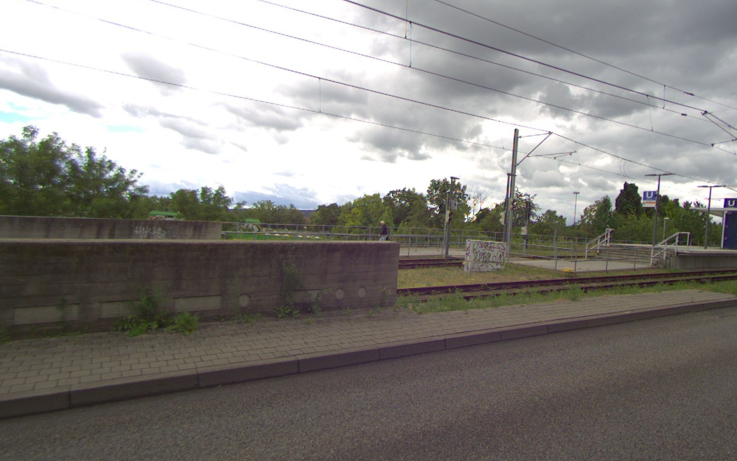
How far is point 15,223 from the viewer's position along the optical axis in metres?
14.0

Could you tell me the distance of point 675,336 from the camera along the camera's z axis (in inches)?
260

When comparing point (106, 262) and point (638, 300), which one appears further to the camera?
point (638, 300)

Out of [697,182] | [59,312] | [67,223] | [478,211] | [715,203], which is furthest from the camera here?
[478,211]

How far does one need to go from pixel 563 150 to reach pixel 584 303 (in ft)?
63.4

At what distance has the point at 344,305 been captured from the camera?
701cm

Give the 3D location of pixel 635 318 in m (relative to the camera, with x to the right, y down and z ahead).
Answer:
(4.75, 1.51, 7.91)

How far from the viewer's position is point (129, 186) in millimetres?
24695

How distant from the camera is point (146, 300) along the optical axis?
559 centimetres

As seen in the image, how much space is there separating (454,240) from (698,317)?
25953mm

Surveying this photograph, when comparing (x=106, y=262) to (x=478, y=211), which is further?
(x=478, y=211)

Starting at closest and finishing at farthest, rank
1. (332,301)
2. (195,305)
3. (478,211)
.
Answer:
(195,305)
(332,301)
(478,211)

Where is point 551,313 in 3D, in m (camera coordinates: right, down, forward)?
(3.00, 1.30, 7.31)

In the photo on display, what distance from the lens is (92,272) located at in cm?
526

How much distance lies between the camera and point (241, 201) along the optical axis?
29.5 metres

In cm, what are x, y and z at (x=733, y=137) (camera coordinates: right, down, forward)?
(1577, -385, 1908)

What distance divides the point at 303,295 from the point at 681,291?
29.0 feet

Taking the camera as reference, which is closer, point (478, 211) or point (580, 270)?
point (580, 270)

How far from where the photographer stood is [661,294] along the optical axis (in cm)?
967

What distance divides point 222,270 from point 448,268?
42.2 feet

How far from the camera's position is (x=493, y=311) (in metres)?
7.14

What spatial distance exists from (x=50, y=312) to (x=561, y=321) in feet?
22.6

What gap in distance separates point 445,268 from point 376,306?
11.1 m
